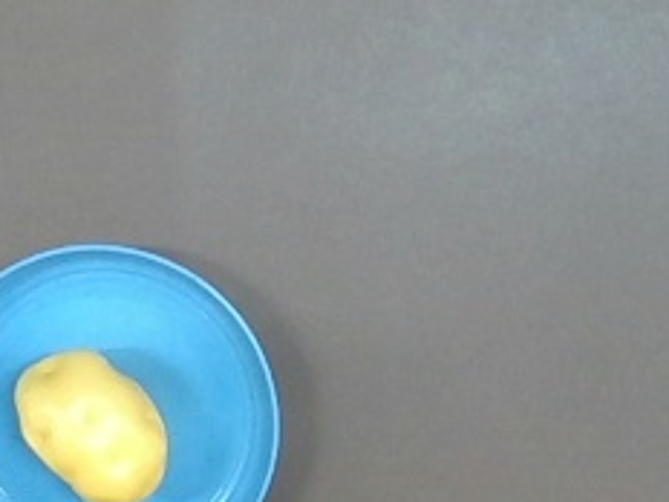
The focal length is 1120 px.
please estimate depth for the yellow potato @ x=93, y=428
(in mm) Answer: About 572 mm.
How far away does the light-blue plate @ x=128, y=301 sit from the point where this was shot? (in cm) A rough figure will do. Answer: It's 61 cm away.
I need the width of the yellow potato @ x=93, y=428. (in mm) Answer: Approximately 63 mm.
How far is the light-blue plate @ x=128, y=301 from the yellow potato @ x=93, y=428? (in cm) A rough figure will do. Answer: approx 8 cm
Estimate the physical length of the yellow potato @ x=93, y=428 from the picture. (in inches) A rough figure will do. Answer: around 4 in
